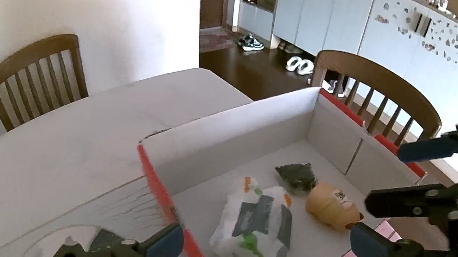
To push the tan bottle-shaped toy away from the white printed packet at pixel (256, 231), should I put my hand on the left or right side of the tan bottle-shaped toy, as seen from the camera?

left

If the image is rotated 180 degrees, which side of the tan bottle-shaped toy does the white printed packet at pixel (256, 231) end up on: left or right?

right

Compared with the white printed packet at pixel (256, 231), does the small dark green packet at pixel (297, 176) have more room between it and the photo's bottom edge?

yes

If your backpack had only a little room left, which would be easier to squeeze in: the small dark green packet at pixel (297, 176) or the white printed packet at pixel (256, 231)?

the small dark green packet

